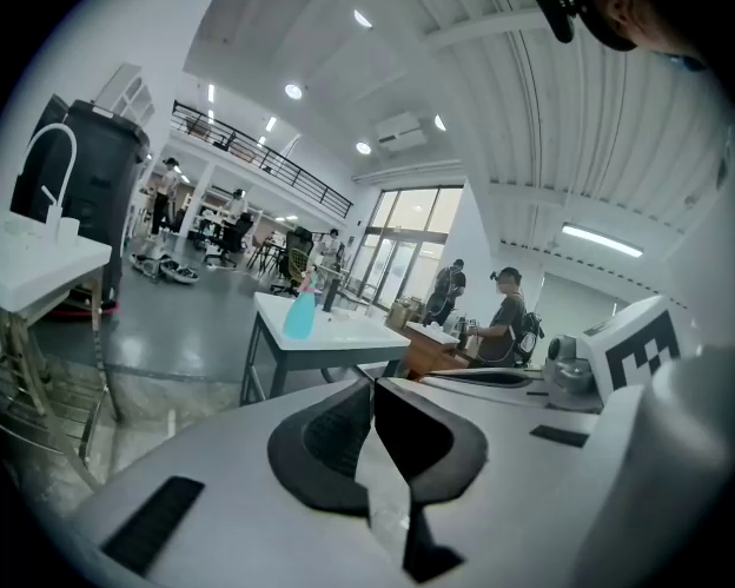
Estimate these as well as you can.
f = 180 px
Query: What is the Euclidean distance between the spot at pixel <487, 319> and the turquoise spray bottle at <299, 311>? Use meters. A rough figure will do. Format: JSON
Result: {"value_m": 4.0}
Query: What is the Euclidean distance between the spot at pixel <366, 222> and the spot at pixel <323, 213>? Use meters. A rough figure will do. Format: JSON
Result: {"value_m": 1.6}
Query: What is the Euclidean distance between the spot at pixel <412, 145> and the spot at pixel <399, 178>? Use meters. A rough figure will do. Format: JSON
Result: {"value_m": 1.1}
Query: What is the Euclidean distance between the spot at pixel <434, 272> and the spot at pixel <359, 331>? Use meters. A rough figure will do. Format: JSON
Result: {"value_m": 4.2}
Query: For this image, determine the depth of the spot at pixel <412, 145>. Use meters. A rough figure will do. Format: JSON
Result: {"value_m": 4.2}
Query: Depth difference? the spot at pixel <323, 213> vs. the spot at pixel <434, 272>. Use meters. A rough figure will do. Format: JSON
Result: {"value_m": 1.4}
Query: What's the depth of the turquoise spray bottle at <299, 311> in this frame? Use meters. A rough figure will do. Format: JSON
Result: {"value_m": 0.5}
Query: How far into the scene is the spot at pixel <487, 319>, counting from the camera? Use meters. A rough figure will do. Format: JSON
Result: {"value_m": 3.3}
